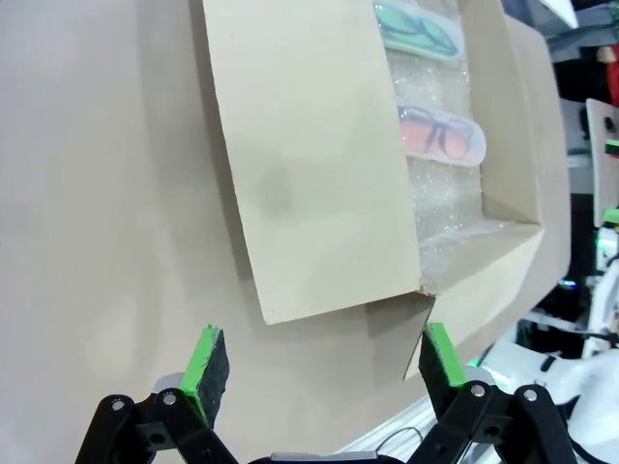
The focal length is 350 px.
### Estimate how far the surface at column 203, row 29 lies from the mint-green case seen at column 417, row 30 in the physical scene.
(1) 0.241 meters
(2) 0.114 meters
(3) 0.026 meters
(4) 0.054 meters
1

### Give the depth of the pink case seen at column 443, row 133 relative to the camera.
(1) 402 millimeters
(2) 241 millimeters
1

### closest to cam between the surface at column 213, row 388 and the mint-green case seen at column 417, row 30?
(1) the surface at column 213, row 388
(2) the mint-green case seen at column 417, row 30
1

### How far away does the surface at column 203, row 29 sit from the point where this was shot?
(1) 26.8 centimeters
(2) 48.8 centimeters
1

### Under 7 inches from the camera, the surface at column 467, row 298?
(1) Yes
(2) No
2

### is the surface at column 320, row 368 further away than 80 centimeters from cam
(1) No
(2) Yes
1

